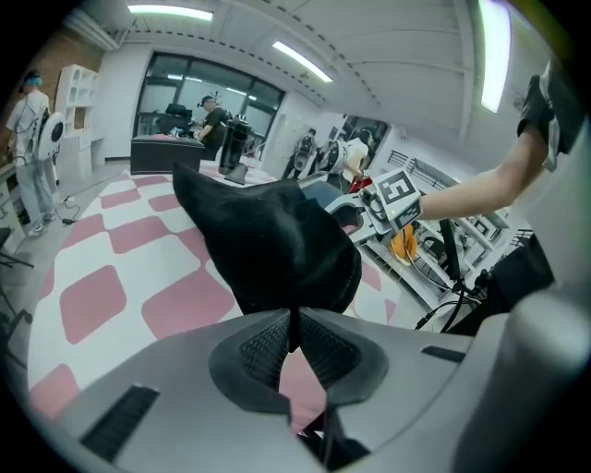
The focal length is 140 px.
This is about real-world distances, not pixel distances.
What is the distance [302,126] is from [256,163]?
5.536 ft

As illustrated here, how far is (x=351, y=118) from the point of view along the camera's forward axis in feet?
11.98

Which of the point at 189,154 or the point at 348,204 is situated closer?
the point at 348,204

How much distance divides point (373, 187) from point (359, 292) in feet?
0.63

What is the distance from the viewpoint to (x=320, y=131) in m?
3.64

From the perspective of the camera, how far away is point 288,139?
3340mm

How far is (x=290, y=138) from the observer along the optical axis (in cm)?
334.8

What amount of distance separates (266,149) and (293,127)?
94.2 centimetres

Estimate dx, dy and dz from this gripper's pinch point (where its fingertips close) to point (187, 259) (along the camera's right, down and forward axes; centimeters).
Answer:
(-14.4, -2.7, 4.3)

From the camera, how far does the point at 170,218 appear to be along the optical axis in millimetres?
190

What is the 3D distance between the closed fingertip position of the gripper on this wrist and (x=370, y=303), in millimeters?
175

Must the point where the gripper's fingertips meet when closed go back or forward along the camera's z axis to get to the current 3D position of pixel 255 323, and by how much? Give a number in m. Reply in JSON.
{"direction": "back", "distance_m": 0.033}

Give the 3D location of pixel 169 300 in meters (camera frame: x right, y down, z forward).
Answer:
(-0.125, 0.063, 0.106)

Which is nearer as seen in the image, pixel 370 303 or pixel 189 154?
pixel 370 303

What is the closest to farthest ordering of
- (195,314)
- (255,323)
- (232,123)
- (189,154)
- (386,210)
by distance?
(255,323)
(195,314)
(386,210)
(189,154)
(232,123)

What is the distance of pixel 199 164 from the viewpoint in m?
0.35

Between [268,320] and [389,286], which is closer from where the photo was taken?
[268,320]

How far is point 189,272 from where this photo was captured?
14.0cm

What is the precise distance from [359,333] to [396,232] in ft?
0.76

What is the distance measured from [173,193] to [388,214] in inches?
16.61

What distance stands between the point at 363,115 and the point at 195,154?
171.43 inches

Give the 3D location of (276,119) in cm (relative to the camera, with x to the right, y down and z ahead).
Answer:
(-47.9, -324.6, 313.0)

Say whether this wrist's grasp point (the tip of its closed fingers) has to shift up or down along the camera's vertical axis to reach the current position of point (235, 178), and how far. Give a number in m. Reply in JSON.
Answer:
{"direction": "up", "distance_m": 0.250}

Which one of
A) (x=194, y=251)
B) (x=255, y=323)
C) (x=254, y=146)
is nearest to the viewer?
(x=255, y=323)

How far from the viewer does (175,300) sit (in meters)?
0.11

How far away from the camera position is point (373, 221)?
230 mm

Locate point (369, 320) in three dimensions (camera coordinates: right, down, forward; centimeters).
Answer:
(11.7, 12.7, 18.3)
